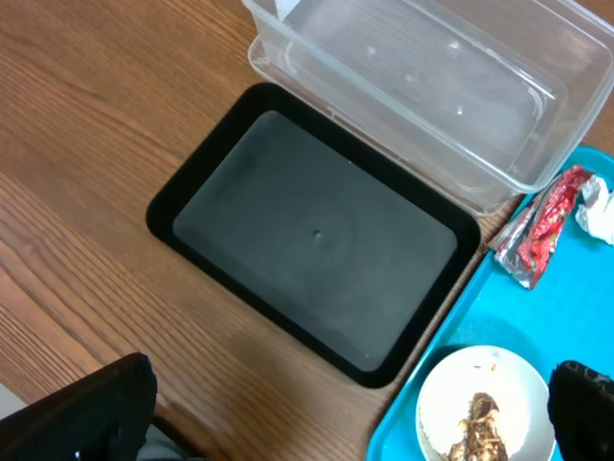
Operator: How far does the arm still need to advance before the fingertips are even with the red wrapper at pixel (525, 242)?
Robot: 0.29m
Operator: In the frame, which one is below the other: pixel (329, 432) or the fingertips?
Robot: pixel (329, 432)
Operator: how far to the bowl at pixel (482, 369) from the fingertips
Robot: 0.33m
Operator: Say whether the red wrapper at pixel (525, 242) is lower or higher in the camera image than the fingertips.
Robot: higher
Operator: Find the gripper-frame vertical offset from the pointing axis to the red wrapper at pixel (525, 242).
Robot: down 0.11m
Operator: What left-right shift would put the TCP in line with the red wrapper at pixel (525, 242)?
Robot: right 0.17m
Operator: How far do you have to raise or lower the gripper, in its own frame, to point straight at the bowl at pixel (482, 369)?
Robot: down 0.21m
